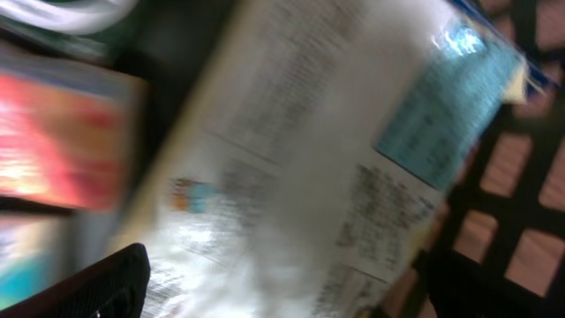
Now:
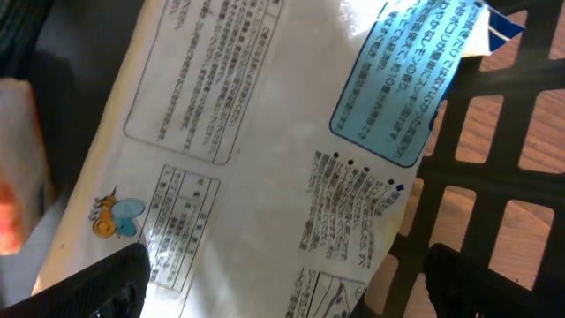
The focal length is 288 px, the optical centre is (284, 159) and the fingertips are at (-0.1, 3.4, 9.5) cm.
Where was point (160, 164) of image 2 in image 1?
[228, 160]
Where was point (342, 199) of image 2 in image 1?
[376, 209]
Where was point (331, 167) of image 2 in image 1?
[370, 180]
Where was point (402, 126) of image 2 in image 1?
[438, 154]
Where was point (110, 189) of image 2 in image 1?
[185, 172]
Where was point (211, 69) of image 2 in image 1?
[281, 85]
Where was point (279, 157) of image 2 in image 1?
[325, 166]
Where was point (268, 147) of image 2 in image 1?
[318, 155]
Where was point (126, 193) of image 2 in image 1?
[197, 178]
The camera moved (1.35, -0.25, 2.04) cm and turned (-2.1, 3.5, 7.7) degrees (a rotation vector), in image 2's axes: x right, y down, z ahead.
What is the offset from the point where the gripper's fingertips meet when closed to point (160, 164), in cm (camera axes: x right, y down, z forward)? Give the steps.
Match in image 1: (228, 160)
Lens distortion: small
With the camera's turn undone = (228, 160) rotated by (2.1, -3.5, -7.7) degrees = (209, 158)
Parallax in x = 209 - 160 = 49 px
Pixels from centre = 209 - 284 = -75 px
Depth = (focal length · move right - pixels from centre · move ahead) / parallax = (288 · 1.35 - (-75) · 2.04) / 49 = (388.8 - (-153)) / 49 = 541.8 / 49 = 11.1 cm
Right of the camera = (x - centre x) · depth / focal length = (160 - 284) · 11.1 / 288 = -4.8 cm
Down from the camera = (y - centre y) · depth / focal length = (164 - 159) · 11.1 / 288 = 0.2 cm
Offset = (right, down, depth) - fingertips = (-4.8, 0.2, 11.1) - (-0.1, 3.4, 9.5) = (-4.7, -3.2, 1.6) cm
Between the fingers? no
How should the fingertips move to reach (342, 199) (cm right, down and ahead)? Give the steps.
Match in image 1: (376, 209)
Lens distortion: small
With the camera's turn undone = (376, 209) rotated by (2.1, -3.5, -7.7) degrees = (362, 186)
Parallax in x = 362 - 342 = 20 px
Pixels from centre = 362 - 284 = 78 px
Depth = (focal length · move right - pixels from centre · move ahead) / parallax = (288 · 1.35 - 78 · 2.04) / 20 = (388.8 - 159.12) / 20 = 229.68 / 20 = 11.5 cm
Right of the camera = (x - centre x) · depth / focal length = (342 - 284) · 11.5 / 288 = 2.3 cm
Down from the camera = (y - centre y) · depth / focal length = (199 - 159) · 11.5 / 288 = 1.6 cm
Offset = (right, down, depth) - fingertips = (2.3, 1.6, 11.5) - (-0.1, 3.4, 9.5) = (2.4, -1.8, 2.0) cm
Between the fingers? no
